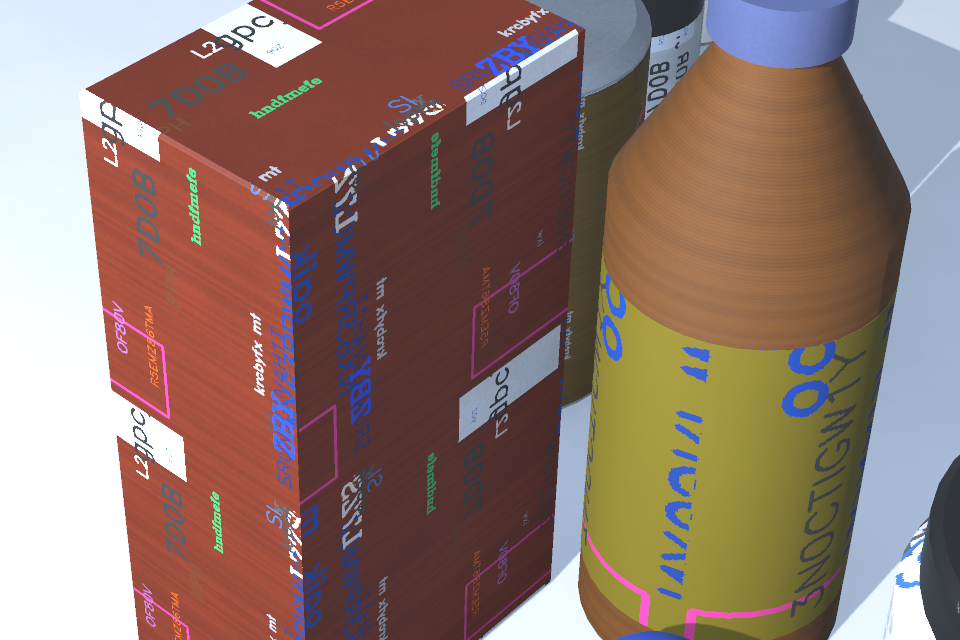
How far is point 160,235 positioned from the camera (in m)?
0.431

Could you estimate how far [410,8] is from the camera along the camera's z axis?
45.2 cm

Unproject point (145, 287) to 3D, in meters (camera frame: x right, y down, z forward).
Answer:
(-0.068, -0.007, 0.445)

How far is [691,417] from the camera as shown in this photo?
475 millimetres

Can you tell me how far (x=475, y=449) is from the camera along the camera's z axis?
1.611ft

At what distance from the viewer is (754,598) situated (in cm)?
50.7

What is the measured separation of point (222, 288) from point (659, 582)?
0.141 metres

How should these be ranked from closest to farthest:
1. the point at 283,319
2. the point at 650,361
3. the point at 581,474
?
the point at 283,319
the point at 650,361
the point at 581,474

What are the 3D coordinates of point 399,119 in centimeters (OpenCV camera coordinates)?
(-1.5, -3.8, 42.0)

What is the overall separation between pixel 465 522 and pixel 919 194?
24.5 cm

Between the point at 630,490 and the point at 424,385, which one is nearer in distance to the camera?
the point at 424,385

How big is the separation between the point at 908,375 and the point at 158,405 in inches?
9.55

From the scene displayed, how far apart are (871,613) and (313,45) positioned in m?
0.211

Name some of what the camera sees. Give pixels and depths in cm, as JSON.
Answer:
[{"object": "bottle", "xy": [740, 336], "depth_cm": 45.8}]

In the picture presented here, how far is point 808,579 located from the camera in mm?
511

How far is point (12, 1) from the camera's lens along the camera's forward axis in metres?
0.760

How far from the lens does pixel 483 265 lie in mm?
459
